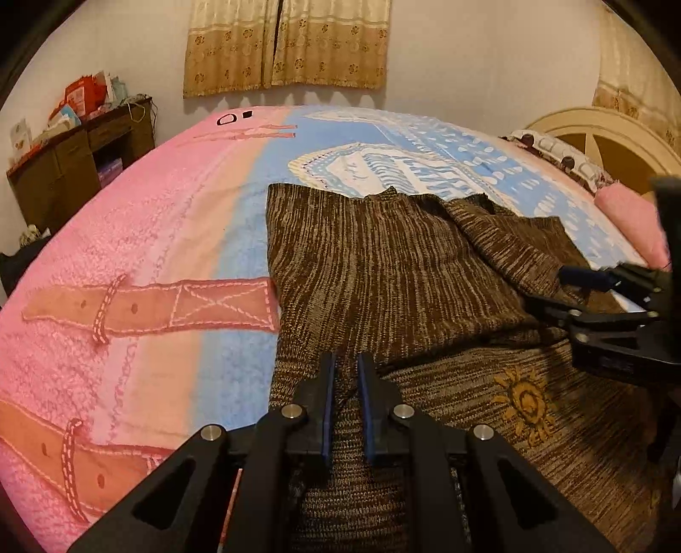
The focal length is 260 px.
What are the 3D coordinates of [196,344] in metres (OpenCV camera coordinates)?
(-0.084, 0.029, 0.131)

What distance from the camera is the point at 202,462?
0.05 m

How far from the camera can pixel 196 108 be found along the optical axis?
4.645 ft

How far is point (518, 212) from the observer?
314 millimetres

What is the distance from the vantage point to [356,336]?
136 mm

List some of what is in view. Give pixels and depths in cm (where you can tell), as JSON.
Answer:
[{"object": "pink pillow", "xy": [630, 221]}, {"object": "cream headboard", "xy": [605, 136]}, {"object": "brown knitted sweater", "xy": [383, 272], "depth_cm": 17.3}, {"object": "brown desk", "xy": [77, 166]}]

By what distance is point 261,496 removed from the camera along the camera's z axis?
4.1 centimetres

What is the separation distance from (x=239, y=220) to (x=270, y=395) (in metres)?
0.17

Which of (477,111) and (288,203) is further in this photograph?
(477,111)

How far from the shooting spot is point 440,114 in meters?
1.70

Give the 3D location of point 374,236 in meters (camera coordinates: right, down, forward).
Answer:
(0.024, -0.044, 0.199)

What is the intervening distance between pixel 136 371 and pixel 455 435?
0.16m

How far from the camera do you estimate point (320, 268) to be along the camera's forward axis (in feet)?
0.54

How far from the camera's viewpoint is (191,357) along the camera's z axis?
12.5 cm

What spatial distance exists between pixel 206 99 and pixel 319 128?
1.70 m

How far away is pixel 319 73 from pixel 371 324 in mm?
2021

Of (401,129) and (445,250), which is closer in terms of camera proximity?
(445,250)

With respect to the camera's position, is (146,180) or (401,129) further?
(401,129)
